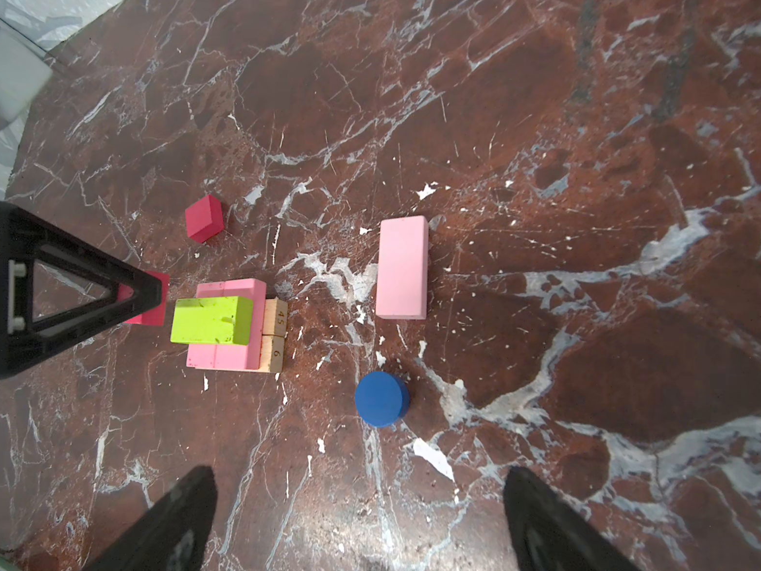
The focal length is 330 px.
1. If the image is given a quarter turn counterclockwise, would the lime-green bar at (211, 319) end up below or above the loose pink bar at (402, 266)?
below
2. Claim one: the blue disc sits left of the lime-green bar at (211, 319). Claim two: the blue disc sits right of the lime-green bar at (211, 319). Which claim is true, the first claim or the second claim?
the second claim
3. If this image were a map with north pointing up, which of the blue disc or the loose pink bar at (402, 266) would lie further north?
the loose pink bar
